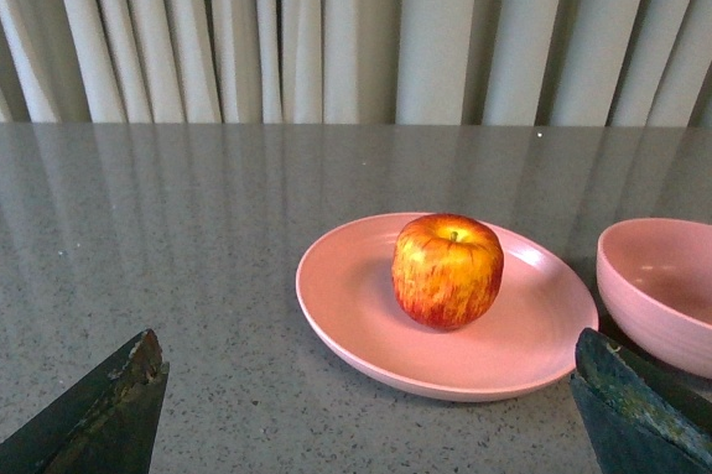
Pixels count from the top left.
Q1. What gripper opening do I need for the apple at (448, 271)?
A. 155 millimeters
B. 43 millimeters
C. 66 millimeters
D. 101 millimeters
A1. C

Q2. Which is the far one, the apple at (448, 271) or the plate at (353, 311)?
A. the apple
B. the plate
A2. B

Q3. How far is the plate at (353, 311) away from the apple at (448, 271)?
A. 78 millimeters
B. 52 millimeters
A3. A

